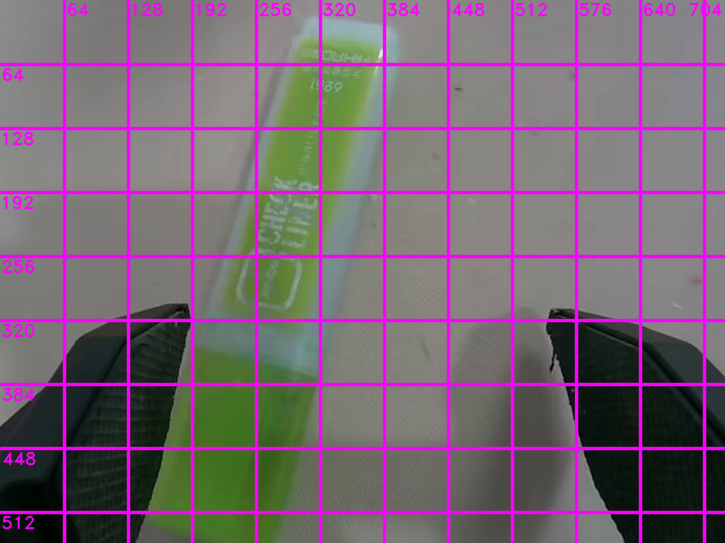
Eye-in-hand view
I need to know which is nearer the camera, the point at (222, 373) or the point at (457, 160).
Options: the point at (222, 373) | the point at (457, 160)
the point at (222, 373)
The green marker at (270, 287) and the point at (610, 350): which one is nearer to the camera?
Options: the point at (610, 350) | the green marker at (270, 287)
the point at (610, 350)
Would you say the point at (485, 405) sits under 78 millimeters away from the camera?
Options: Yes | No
No
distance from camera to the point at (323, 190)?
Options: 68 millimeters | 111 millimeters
111 millimeters
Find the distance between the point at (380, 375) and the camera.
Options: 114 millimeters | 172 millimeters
114 millimeters
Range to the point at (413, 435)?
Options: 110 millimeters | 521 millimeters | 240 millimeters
110 millimeters
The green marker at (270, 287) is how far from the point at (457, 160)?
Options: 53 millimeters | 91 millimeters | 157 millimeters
53 millimeters
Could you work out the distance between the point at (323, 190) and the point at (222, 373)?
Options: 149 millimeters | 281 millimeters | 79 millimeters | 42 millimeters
42 millimeters
